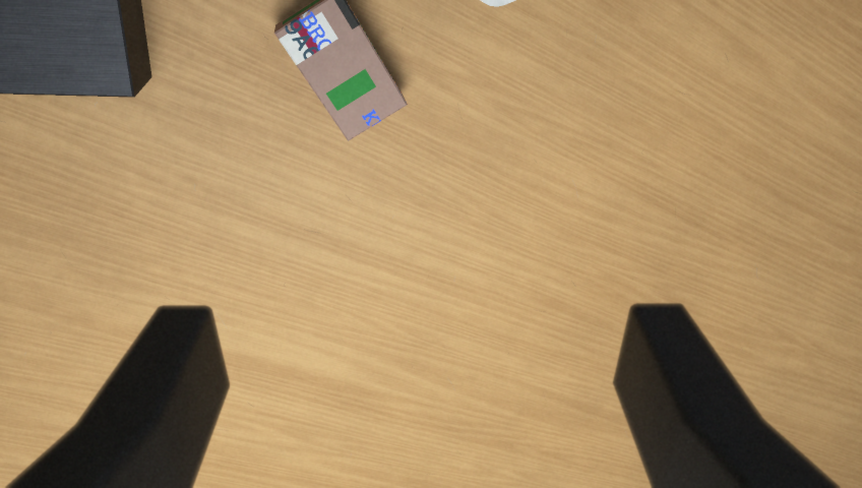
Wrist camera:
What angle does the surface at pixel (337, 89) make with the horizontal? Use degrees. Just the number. 0
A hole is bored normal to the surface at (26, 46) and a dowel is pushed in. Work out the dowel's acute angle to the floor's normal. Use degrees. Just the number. 0
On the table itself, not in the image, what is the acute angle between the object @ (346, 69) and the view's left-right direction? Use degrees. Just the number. 61
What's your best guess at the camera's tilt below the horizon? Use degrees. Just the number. 59
